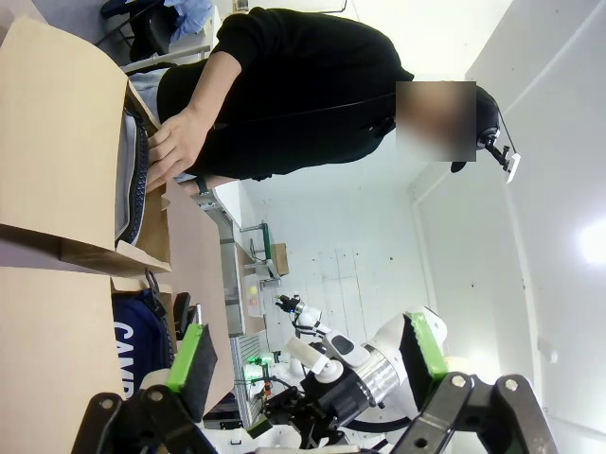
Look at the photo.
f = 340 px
The camera sees the spot at pixel (554, 342) at a depth of 1.74 meters.
From the camera, the spot at pixel (415, 293) is more distant than the spot at pixel (544, 209) by 1.73 meters.
Weighing the spot at pixel (365, 217) against the spot at pixel (449, 210) for camera distance, the nearer is the spot at pixel (449, 210).
Looking through the camera, the spot at pixel (470, 341) is about 2.79 meters away.
The spot at pixel (469, 330) is at a depth of 2.81 meters.
